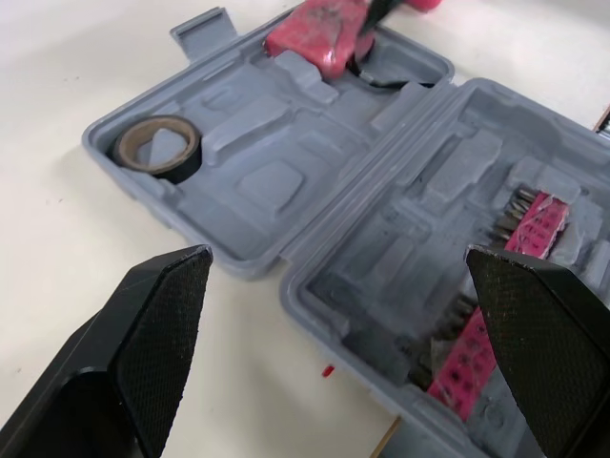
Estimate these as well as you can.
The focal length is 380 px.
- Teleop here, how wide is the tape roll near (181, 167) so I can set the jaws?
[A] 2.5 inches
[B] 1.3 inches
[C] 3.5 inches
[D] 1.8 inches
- D
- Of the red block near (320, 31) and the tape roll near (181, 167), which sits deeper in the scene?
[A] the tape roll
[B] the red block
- B
